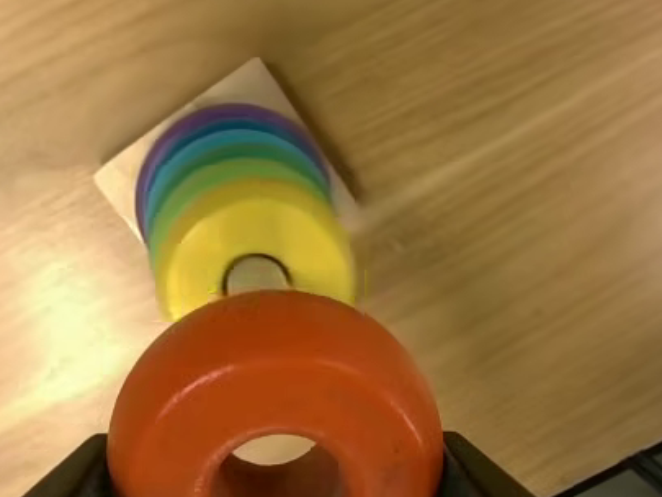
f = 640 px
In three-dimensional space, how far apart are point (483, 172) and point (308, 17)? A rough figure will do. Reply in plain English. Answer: The direct distance between point (483, 172) and point (308, 17) works out to 107 millimetres.
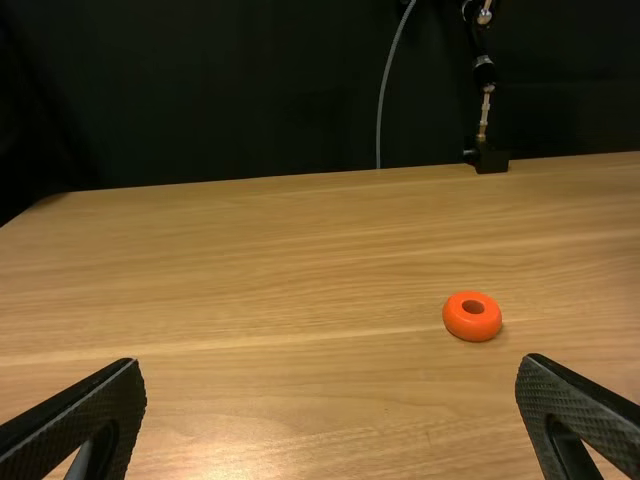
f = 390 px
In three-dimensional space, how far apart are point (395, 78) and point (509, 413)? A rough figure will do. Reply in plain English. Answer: The direct distance between point (395, 78) and point (509, 413) works out to 543 millimetres.
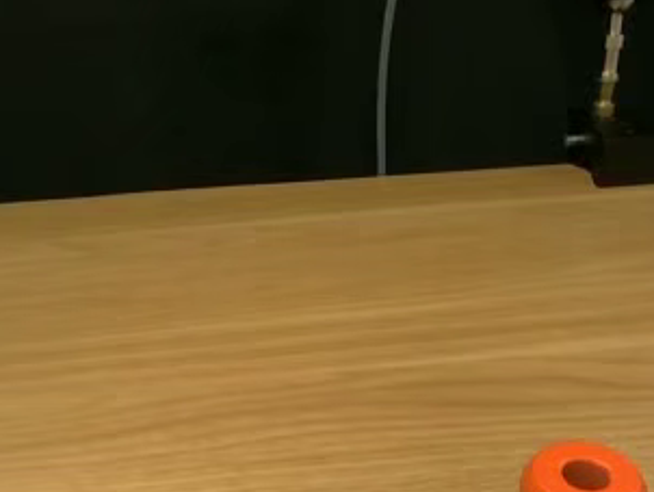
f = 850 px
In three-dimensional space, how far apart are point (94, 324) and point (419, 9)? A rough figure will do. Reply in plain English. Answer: The direct distance between point (94, 324) and point (419, 9) works out to 376 millimetres.
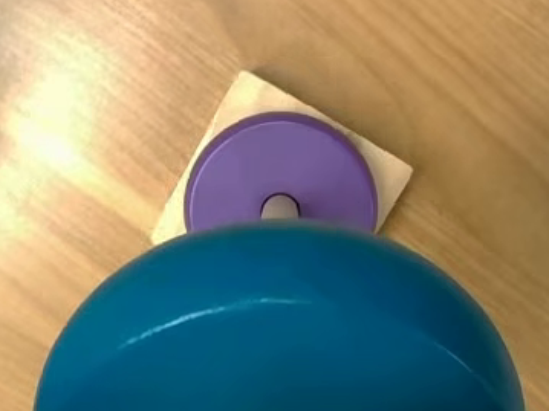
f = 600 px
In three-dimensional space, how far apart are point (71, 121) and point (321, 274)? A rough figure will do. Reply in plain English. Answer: The direct distance between point (71, 121) and point (321, 274) works out to 225 millimetres.
